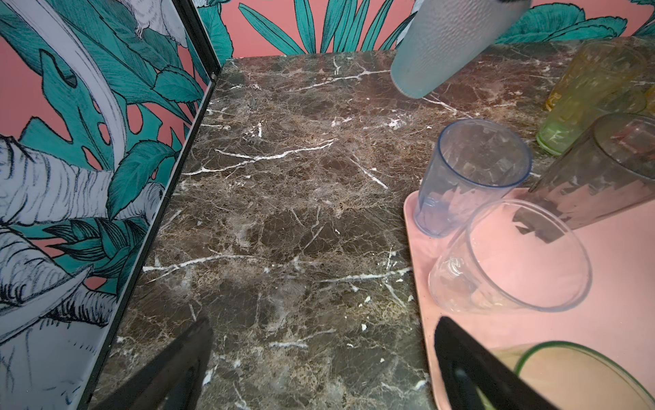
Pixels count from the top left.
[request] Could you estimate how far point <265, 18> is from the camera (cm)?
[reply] 53.6
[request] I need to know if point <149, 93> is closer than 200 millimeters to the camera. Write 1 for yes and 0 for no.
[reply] 0
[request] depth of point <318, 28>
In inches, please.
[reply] 21.6
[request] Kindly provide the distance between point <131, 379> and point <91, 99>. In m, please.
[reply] 0.416
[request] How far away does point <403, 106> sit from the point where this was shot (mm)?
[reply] 470
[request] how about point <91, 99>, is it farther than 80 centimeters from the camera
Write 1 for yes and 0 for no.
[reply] 0
